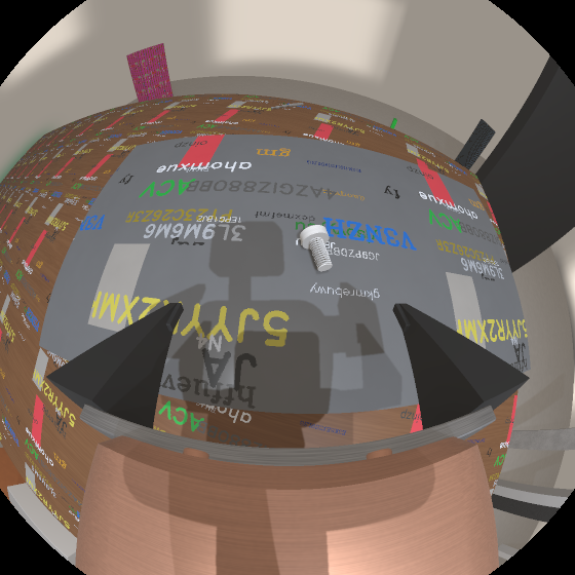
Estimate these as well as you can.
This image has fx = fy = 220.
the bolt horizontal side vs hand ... right
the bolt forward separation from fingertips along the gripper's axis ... 8.1 centimetres
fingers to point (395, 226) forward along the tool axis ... 13.1 centimetres
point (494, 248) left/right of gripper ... right
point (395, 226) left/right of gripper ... right
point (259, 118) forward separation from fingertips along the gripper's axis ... 32.6 centimetres
